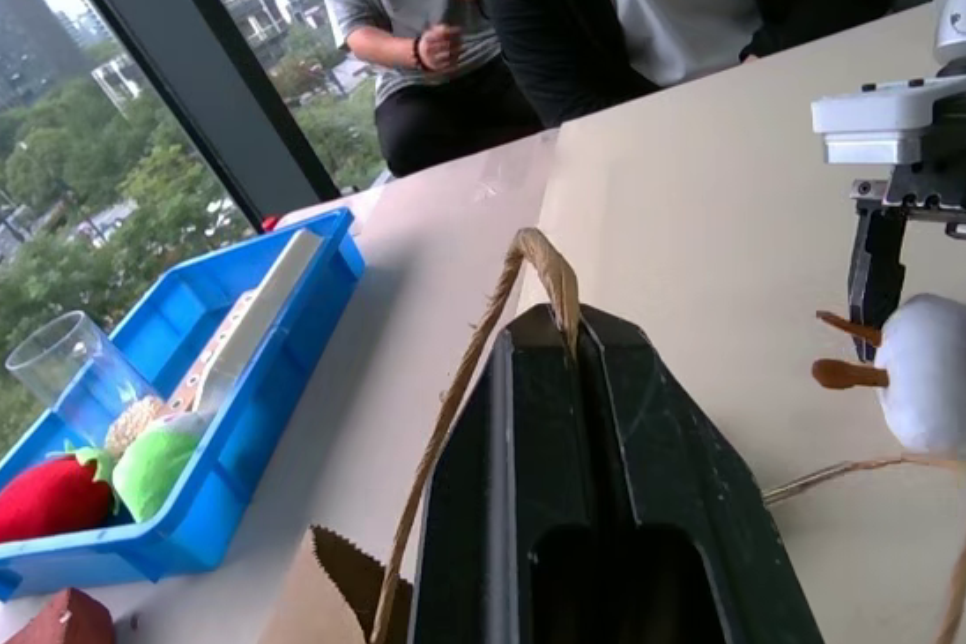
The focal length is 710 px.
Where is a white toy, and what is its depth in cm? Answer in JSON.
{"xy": [926, 374], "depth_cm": 25.9}
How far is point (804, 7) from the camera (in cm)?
84.6
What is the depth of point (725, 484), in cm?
6.5
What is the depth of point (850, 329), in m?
0.305
